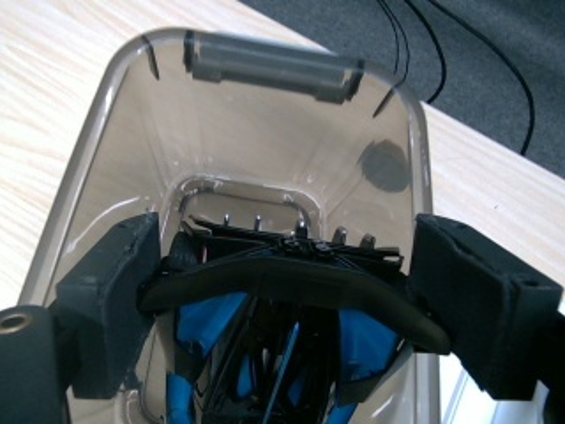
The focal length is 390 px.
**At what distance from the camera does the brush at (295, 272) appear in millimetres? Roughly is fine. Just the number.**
76

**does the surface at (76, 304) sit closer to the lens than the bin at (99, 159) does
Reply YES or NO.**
YES

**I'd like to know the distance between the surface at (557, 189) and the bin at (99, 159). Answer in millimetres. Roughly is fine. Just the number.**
381

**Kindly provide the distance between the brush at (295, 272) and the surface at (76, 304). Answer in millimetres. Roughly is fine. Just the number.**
40

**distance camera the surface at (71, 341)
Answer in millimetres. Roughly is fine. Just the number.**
61

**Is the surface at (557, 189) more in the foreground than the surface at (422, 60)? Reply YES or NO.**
YES

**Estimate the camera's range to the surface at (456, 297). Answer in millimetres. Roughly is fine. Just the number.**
81

